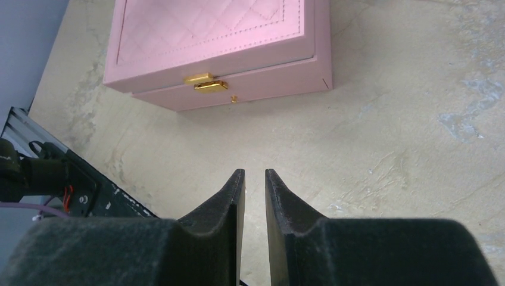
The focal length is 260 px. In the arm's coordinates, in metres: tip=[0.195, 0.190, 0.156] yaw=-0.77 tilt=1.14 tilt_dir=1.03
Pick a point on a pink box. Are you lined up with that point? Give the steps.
Pink box: at (256, 42)
Where the gripper would land if lowered vertically: (317, 183)
Offset right in the picture ≈ -0.016 m
Offset up in the picture ≈ 0.110 m
Picture right, in the arm's axes = (cos(yaw), sin(yaw)) = (cos(-0.77), sin(-0.77)) = (0.718, -0.696)
Picture up, in the arm's axes = (-sin(yaw), cos(yaw)) = (0.696, 0.718)
Move = offset right × picture right + offset up × picture up = -0.016 × (0.718, -0.696) + 0.110 × (0.696, 0.718) = (0.065, 0.090) m
New position = tip + move = (0.195, 0.190) + (0.065, 0.090) = (0.260, 0.280) m
Length of the move = √(0.065² + 0.090²) = 0.111 m
Lined up (within 0.02 m)? 0.111 ≥ 0.02, so no
